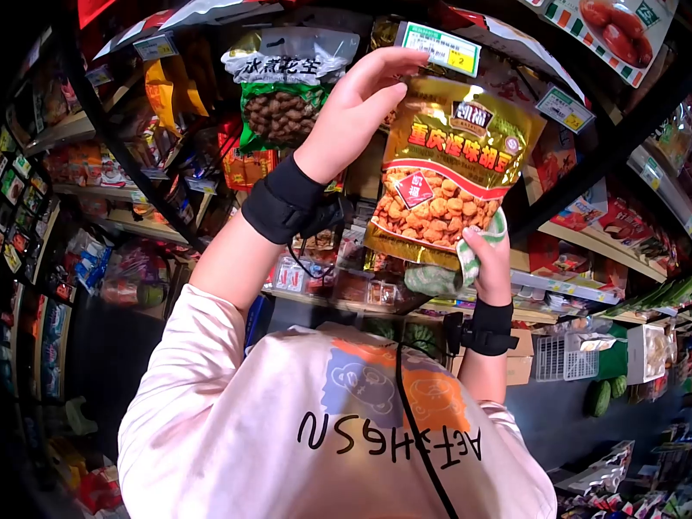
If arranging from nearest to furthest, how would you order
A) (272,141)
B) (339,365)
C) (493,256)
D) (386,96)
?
1. (386,96)
2. (339,365)
3. (493,256)
4. (272,141)

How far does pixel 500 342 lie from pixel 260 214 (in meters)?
0.368

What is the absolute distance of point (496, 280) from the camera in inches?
12.21

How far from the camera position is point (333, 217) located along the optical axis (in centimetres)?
28.9

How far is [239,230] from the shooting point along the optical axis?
0.263 meters

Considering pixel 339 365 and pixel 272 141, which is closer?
pixel 339 365

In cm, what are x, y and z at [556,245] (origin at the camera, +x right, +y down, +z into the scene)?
(53.4, -4.0, 52.7)

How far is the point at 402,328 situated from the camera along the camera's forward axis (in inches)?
51.58

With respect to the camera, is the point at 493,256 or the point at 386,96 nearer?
the point at 386,96

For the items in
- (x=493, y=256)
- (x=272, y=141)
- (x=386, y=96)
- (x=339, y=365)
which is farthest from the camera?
(x=272, y=141)

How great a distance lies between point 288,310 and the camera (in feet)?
4.660

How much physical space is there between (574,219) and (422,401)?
43.4cm

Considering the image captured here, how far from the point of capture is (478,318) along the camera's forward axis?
0.365 meters

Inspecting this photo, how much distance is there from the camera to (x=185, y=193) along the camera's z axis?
29.69 inches

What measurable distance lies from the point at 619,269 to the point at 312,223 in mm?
1111

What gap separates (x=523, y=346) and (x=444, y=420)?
4.627 ft

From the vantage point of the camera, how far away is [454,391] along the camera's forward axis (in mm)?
252

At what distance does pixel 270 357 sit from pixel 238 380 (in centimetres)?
5.5

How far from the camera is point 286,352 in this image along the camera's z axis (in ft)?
0.851

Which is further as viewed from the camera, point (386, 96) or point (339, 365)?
point (339, 365)

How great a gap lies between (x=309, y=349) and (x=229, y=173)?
0.643m

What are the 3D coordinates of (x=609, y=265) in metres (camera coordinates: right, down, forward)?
(0.937, 0.014, 0.601)

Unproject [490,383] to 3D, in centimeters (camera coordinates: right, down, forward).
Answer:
(22.6, 19.9, 34.6)
